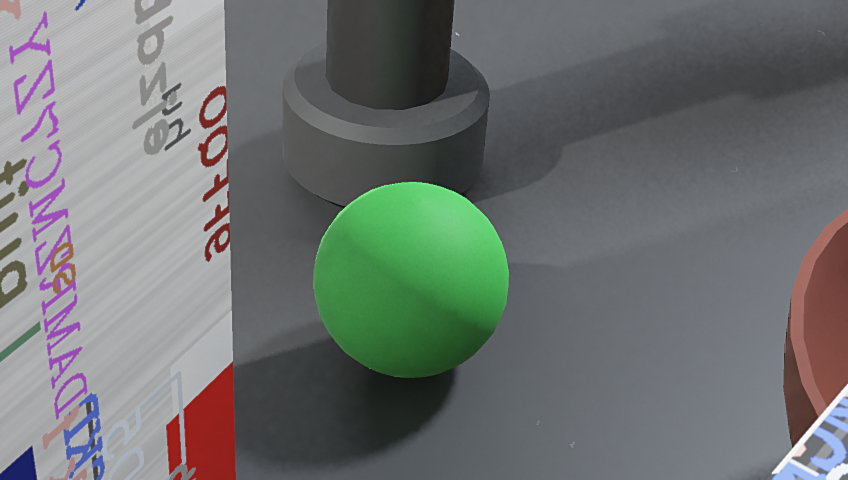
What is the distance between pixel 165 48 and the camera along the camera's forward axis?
290mm

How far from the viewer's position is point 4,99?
251mm

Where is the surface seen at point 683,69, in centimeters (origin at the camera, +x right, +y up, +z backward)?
(10.5, 6.9, -58.6)

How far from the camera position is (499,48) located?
0.590m

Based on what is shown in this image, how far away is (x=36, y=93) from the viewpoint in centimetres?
25.9

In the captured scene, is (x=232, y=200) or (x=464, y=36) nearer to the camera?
(x=232, y=200)

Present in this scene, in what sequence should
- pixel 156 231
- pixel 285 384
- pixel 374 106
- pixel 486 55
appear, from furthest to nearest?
1. pixel 486 55
2. pixel 374 106
3. pixel 285 384
4. pixel 156 231

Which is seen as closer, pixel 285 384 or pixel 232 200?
pixel 285 384

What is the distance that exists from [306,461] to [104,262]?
12.2cm

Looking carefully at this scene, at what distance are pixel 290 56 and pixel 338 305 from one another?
19.8 centimetres

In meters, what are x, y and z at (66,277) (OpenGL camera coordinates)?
(-0.071, -0.007, -0.287)

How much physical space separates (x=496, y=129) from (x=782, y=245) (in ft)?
0.377

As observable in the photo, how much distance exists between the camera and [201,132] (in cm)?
31.3

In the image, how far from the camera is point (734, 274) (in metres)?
0.479

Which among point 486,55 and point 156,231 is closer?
point 156,231

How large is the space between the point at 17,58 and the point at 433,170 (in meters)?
0.244

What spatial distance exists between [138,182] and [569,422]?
17.0 centimetres

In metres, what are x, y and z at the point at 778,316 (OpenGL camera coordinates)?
(0.113, -0.024, -0.463)

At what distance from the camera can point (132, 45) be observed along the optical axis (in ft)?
0.917

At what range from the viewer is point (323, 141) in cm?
47.9

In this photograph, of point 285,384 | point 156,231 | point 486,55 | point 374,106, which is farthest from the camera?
point 486,55

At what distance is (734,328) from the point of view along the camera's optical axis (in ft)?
1.498

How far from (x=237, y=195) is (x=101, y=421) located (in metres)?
0.189
